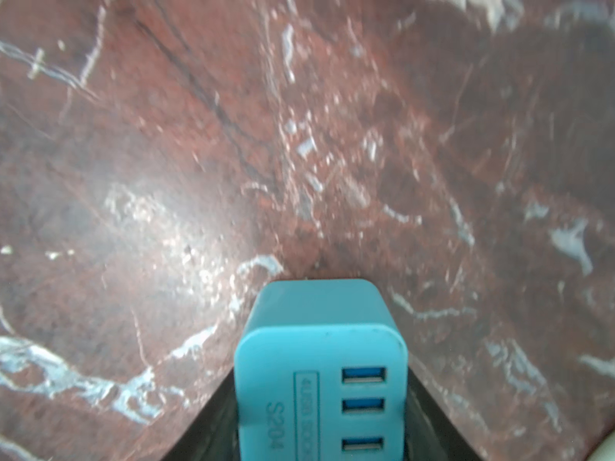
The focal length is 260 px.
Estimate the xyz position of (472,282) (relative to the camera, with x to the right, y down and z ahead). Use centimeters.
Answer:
(6.7, 2.0, 10.2)

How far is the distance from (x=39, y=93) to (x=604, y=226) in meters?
0.213

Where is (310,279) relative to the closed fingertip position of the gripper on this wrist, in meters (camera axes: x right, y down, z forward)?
(-0.004, -0.032, 0.006)

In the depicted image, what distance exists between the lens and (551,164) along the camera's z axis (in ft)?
0.309

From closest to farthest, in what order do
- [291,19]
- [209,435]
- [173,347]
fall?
[209,435], [291,19], [173,347]

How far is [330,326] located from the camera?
0.070 m

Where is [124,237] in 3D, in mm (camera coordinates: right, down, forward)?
(-66, 2, 98)

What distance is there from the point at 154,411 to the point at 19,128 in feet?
0.356

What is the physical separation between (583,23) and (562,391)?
0.459 ft

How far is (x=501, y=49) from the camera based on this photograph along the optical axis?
0.087 m

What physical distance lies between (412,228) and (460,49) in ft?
0.199

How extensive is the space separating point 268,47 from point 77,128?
0.069 m

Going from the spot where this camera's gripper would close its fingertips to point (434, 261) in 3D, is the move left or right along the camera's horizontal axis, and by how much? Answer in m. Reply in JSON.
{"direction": "right", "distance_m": 0.045}

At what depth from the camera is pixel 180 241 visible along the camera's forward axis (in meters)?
0.098

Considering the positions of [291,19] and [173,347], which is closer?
[291,19]

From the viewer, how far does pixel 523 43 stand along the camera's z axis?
0.284 feet

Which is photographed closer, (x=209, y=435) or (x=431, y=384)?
(x=209, y=435)

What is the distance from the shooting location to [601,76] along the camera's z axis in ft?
0.291

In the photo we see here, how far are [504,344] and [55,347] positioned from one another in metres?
0.182

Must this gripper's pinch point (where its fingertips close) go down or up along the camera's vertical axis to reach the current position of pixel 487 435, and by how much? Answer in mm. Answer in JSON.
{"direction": "down", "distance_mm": 38}

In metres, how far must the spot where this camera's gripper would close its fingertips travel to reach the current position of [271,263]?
0.042

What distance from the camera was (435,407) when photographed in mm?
70

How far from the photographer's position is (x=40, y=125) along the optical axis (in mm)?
91

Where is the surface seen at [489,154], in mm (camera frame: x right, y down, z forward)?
(69, -27, 93)

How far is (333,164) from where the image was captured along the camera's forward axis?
0.094 m

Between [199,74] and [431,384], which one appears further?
[431,384]

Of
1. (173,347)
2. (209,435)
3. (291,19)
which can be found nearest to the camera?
(209,435)
